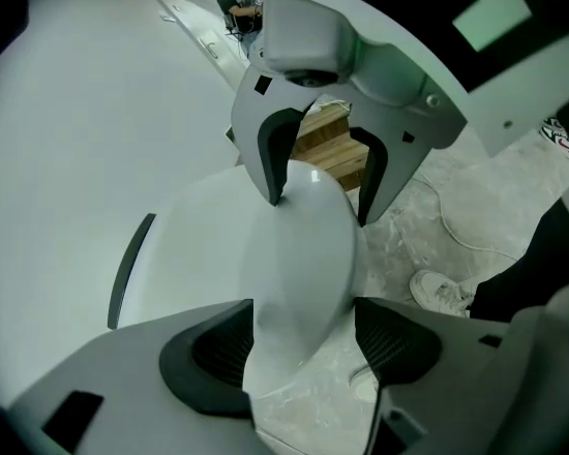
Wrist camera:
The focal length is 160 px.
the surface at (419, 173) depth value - 19 in
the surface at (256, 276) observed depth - 4 in
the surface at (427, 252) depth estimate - 15 in
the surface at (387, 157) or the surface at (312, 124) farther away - the surface at (312, 124)
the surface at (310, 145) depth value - 32 in
